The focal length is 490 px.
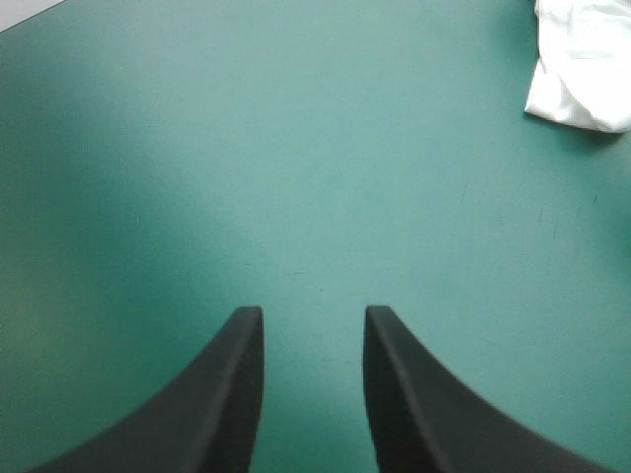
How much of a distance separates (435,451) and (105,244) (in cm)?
42.2

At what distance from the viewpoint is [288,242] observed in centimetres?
42.5

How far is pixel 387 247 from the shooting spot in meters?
0.42

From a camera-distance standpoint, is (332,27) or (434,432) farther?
(332,27)

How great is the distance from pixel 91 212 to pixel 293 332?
0.713 ft

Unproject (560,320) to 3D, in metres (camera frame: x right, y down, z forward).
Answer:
(0.196, 0.085, 0.387)

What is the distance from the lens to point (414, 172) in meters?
0.45

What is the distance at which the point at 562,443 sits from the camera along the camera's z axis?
353 millimetres

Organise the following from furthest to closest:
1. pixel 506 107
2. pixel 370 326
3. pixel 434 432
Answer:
pixel 506 107 → pixel 370 326 → pixel 434 432

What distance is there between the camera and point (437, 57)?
49.5 cm

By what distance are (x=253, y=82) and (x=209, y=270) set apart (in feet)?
0.66

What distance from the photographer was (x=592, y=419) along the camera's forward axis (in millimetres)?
358

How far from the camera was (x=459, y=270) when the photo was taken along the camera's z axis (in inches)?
16.02

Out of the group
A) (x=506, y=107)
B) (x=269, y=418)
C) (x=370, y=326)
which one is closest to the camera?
(x=370, y=326)

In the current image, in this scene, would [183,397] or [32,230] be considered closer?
[183,397]

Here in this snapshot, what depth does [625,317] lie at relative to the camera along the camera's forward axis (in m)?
0.39

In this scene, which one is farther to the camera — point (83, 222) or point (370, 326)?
point (83, 222)

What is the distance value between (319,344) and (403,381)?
0.32 m

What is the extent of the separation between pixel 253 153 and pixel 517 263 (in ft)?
0.83

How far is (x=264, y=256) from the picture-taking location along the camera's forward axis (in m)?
0.42

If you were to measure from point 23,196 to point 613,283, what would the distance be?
520 millimetres

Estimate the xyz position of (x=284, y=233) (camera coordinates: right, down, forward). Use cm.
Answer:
(-2.4, 1.8, 42.9)

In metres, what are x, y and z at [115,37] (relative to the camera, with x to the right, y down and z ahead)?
(-0.211, -0.188, 0.530)
